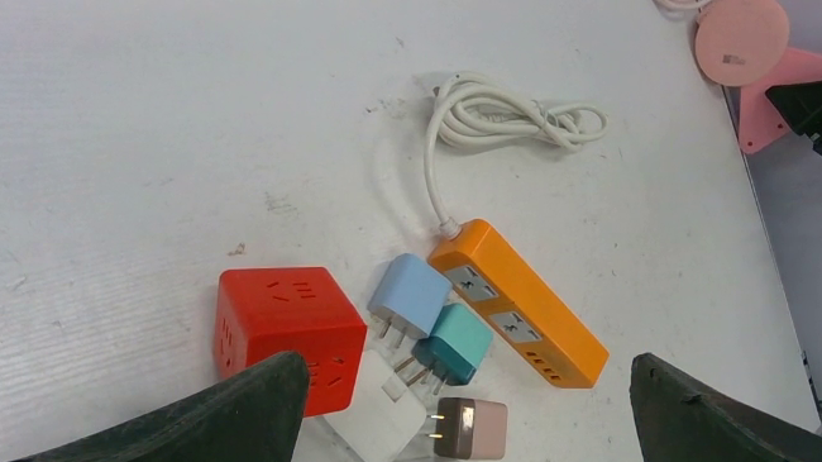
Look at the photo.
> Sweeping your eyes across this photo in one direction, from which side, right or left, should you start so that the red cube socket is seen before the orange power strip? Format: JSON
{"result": "left"}
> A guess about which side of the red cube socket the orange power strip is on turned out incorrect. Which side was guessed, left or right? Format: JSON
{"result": "left"}
